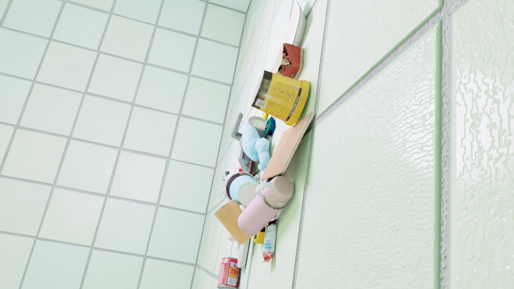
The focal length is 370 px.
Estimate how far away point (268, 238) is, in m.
0.865
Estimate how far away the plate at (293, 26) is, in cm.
111.4
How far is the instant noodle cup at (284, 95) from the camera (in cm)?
90.2
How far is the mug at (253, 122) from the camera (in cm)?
127.4
